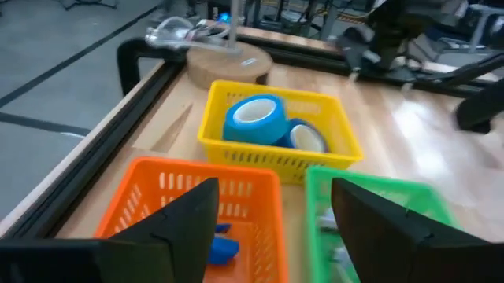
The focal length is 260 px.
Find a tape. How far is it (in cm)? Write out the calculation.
Pixel: (256, 124)
Edges: (225, 119), (286, 119)
Span in the image = 286 - 225 = 61 px
True span ~ 6.1 cm
Depth = focal length * true span / span in the image = 260 * 6.1 / 61 = 26.0 cm
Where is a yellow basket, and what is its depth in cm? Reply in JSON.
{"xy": [310, 106], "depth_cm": 31.7}
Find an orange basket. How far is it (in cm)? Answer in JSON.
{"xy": [160, 178], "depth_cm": 20.2}
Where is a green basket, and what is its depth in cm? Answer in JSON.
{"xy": [413, 195], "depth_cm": 21.9}
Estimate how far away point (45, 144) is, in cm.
131.7
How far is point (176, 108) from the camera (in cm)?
34.7
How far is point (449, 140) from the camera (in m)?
0.38
